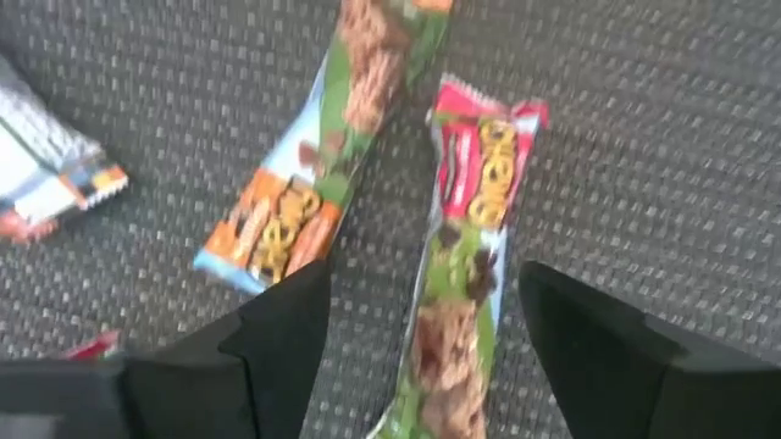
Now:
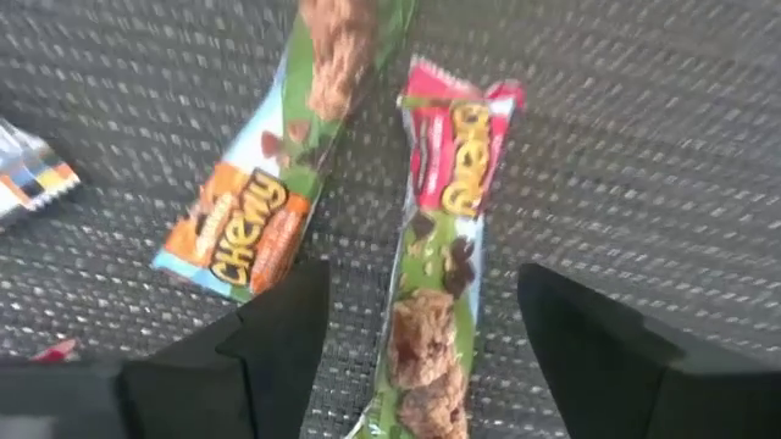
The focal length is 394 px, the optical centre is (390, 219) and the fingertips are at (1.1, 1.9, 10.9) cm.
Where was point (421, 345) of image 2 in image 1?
[444, 350]
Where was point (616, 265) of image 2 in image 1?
[635, 280]
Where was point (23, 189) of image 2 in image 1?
[79, 189]
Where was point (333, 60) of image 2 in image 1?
[368, 76]
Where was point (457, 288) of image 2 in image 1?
[479, 297]
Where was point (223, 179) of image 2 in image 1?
[262, 185]
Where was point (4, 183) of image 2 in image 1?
[61, 182]
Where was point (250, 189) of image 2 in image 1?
[287, 195]
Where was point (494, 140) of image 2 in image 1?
[519, 157]
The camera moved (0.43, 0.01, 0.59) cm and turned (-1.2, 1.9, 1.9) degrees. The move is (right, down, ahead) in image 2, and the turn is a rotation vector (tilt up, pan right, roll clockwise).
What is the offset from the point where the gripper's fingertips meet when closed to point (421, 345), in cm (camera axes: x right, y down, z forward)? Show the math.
Same point in image 1: (444, 350)
Lens distortion: small
Corrected for the turn = (444, 350) rotated by (1.2, -1.9, -1.9) degrees = (435, 339)
Disparity in x = 435 − 421 = 14 px
Pixels from centre = 435 − 390 = 45 px
Depth = (focal length × move right − pixels from centre × move ahead) ÷ disparity = (394 × 0.43 − 45 × 0.59) ÷ 14 = (169.42 − 26.55) ÷ 14 = 142.87 ÷ 14 = 10.2 cm
Right of the camera = (x − centre x) × depth ÷ focal length = (421 − 390) × 10.2 ÷ 394 = 0.8 cm
Down from the camera = (y − centre y) × depth ÷ focal length = (345 − 219) × 10.2 ÷ 394 = 3.3 cm
From the fingertips = (right, down, depth) − fingertips = (0.8, 3.3, 10.2) − (1.1, 1.9, 10.9) = (-0.3, 1.4, -0.7) cm
Between the fingers? maybe
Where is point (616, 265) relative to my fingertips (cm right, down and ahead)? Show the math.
Same point in image 1: (635, 280)
Lens distortion: small
Corrected for the turn = (635, 280) rotated by (1.2, -1.9, -1.9) degrees = (618, 263)
Disparity in x = 618 − 616 = 2 px, too small to triangulate
Estimated depth ≈ 13.2 cm
Right of the camera = (x − centre x) × depth ÷ focal length = (616 − 390) × 13.2 ÷ 394 = 7.6 cm
Down from the camera = (y − centre y) × depth ÷ focal length = (265 − 219) × 13.2 ÷ 394 = 1.5 cm
From the fingertips = (right, down, depth) − fingertips = (7.6, 1.5, 13.2) − (1.1, 1.9, 10.9) = (6.5, -0.4, 2.3) cm
Between the fingers? no
